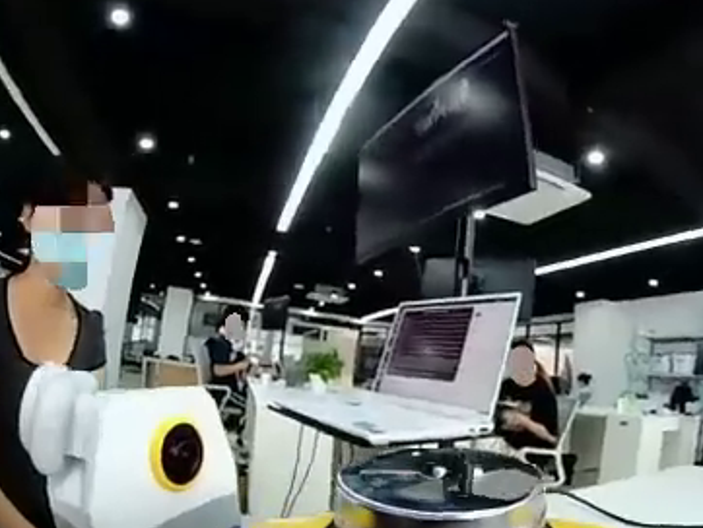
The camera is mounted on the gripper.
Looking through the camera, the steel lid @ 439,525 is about 0.07 m away.
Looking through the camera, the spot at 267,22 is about 2.41 m away.
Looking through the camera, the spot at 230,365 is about 3.47 m away.
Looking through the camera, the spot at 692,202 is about 3.01 m away.
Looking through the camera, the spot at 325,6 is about 2.24 m away.
